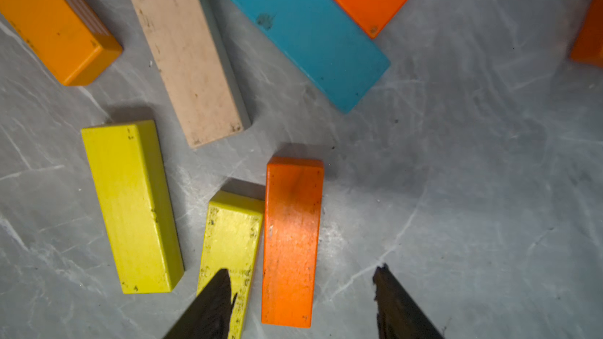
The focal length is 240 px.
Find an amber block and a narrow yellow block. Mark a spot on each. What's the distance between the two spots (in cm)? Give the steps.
Amber block: at (38, 2), depth ≈ 11.2 cm
Narrow yellow block: at (232, 229), depth ≈ 12.9 cm
Gap in the image plane ≈ 13.3 cm
Depth gap = 12.9 − 11.2 = 1.7 cm
Total distance = √(gap in the image plane² + depth gap²) = √(13.3² + 1.7²) = 13.4 cm
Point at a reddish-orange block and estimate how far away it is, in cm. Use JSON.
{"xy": [290, 240], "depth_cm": 12.9}
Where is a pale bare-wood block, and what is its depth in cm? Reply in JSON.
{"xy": [178, 37], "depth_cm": 11.2}
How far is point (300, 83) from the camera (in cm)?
12.7
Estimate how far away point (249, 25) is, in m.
0.123
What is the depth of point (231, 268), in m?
0.134
